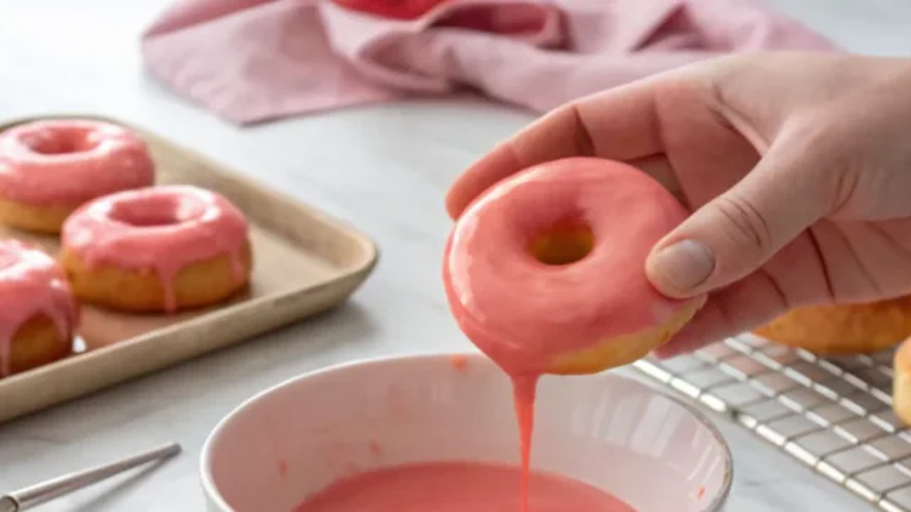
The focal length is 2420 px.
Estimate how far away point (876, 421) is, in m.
1.021
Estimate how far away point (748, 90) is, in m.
0.889
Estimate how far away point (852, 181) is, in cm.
85.2
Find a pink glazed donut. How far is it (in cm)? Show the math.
Location: (563, 269)
Endpoints: (449, 303), (685, 216)
Size in the image = √((685 - 449)² + (303 - 216)²) = 252 px
Physical size ≈ 8.5 cm
Depth = focal length × physical size / size in the image = 2420 × 8.5 / 252 = 81.6 cm
